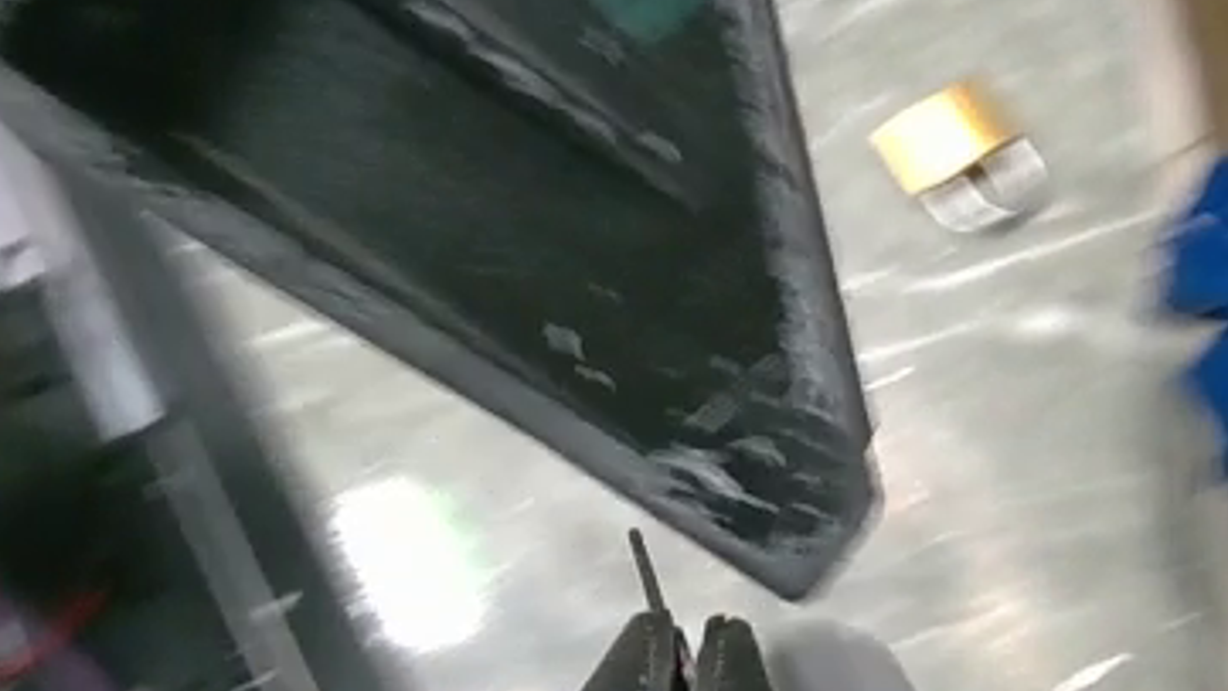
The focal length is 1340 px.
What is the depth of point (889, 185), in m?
0.503
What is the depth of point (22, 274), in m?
0.545
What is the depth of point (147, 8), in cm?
10.0
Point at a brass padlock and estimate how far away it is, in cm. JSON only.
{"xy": [950, 148], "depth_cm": 49.3}
